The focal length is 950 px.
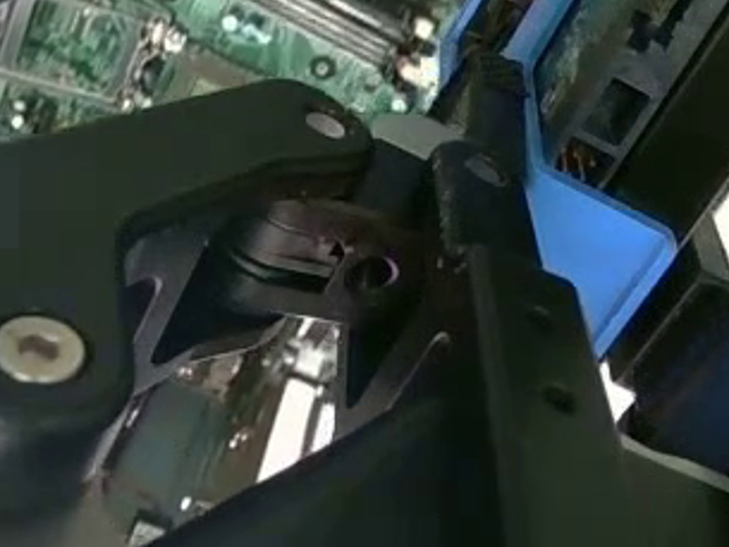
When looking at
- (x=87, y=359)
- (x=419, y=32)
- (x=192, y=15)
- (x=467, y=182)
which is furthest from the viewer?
(x=192, y=15)

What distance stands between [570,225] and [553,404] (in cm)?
4.4

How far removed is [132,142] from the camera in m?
0.095

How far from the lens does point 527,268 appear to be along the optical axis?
9.5 centimetres

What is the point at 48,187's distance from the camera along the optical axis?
8.5 centimetres

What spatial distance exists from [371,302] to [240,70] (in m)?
0.344

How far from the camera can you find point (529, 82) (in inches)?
5.76

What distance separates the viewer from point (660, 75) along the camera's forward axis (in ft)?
0.392

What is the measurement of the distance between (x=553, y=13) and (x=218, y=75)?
0.314m

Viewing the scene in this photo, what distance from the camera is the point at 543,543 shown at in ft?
0.215

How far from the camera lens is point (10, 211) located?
81 mm

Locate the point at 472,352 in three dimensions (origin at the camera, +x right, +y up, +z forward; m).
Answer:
(0.009, -0.007, 0.083)

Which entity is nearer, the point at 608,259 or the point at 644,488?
the point at 644,488

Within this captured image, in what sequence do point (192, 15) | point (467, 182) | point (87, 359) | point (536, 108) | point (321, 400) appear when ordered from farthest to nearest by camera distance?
point (321, 400) > point (192, 15) > point (536, 108) > point (467, 182) > point (87, 359)

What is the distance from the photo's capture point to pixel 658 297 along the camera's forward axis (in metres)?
0.128

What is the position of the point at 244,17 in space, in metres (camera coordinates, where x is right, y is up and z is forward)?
(-0.052, 0.114, 0.428)

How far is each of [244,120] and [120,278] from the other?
31 millimetres

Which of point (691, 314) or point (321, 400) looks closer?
point (691, 314)

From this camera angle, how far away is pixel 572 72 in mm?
132

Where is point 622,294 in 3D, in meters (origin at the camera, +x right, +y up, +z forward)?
(0.035, -0.003, 0.124)

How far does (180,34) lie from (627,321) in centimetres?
34.9

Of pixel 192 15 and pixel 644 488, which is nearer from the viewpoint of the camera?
pixel 644 488

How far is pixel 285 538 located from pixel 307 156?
0.048m
